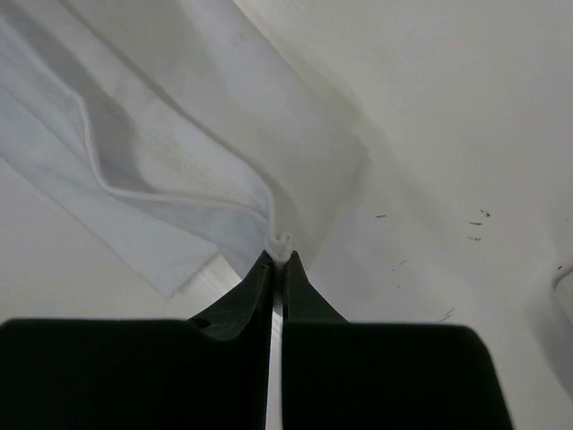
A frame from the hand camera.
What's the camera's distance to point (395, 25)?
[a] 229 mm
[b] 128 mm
a
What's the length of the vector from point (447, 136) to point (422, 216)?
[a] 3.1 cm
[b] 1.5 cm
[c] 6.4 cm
c
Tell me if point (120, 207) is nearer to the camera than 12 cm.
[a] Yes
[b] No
b
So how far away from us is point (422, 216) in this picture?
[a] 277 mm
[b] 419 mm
a
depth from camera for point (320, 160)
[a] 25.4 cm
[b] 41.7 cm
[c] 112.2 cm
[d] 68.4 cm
a
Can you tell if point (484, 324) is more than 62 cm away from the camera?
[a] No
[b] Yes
a
